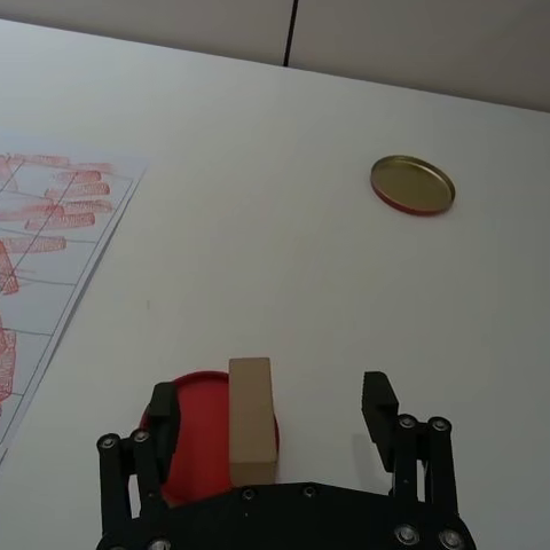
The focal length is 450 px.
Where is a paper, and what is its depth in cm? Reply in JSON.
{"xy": [6, 218], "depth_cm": 28.1}
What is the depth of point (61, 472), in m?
0.204
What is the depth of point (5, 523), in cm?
19.0
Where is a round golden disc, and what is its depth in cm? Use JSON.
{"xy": [406, 182], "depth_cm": 33.7}
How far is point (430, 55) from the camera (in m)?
0.416
